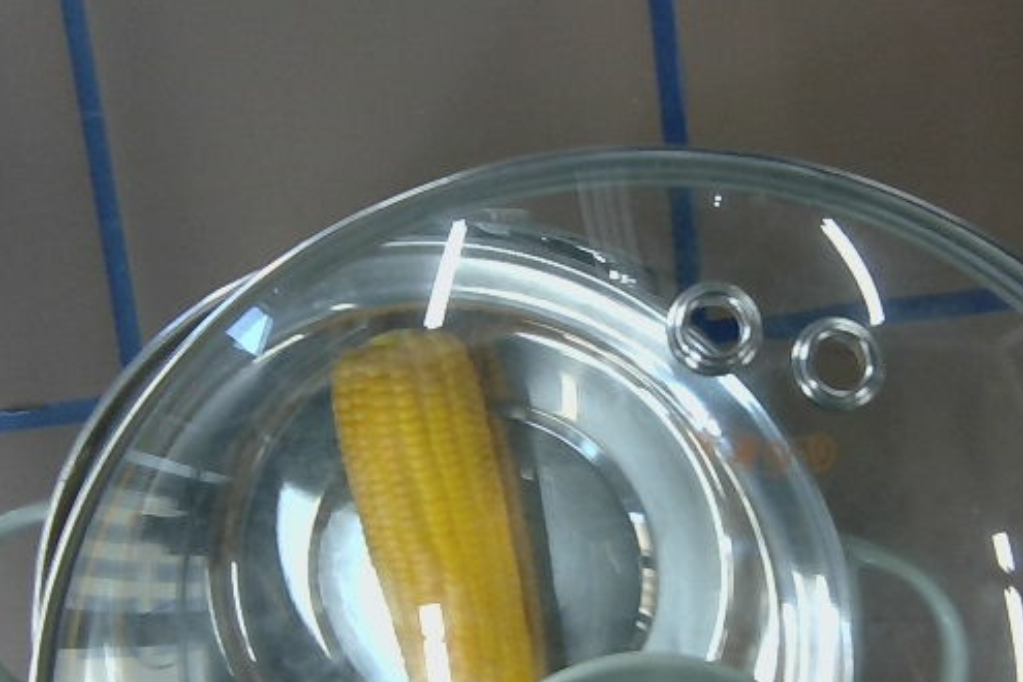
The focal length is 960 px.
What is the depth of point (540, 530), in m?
0.323
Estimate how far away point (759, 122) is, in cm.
39.1
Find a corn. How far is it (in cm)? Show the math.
Location: (422, 459)
Opposite edges: (373, 563), (517, 520)
Apparent size = sqrt((517 - 373)^2 + (563 - 520)^2) = 150 px
Actual size: about 4.9 cm
Distance from the camera = focal length * actual size / apparent size = 960 * 4.9 / 150 = 31.4 cm
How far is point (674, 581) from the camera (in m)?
0.316
